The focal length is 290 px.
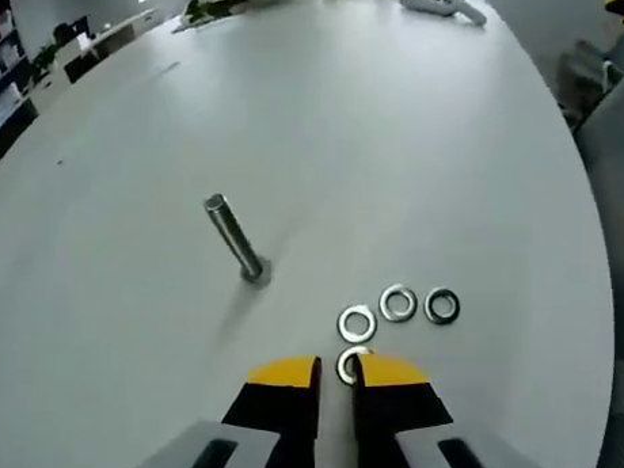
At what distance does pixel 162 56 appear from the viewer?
44.0cm

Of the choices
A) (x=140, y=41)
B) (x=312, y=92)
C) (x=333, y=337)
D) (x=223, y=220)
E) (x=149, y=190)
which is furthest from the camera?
(x=140, y=41)

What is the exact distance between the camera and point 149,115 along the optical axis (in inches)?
11.12

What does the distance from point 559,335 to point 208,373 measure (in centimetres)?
19.1

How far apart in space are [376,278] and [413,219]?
0.04m

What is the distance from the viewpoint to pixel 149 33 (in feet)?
2.30

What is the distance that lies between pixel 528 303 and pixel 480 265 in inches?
1.48

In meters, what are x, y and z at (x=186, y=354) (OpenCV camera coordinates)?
(-0.067, 0.064, 0.132)

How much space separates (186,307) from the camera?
5.79 inches

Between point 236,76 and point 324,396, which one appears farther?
point 236,76

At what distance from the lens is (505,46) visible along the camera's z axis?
0.35 m

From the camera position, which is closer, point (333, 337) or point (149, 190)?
point (333, 337)

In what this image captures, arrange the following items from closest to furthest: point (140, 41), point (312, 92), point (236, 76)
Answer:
point (312, 92) < point (236, 76) < point (140, 41)

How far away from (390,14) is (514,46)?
267mm

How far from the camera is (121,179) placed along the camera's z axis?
221 mm

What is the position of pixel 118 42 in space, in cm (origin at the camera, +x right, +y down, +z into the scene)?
(-203.6, -192.5, 193.7)

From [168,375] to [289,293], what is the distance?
8.1cm

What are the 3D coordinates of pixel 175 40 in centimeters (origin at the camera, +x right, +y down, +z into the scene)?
(-33.4, -45.5, 51.0)

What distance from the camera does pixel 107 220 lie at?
194 millimetres

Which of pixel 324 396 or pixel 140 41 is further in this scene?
pixel 140 41

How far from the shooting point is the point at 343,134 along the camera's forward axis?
213 mm

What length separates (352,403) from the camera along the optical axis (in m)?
0.11

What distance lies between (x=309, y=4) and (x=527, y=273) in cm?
74.1
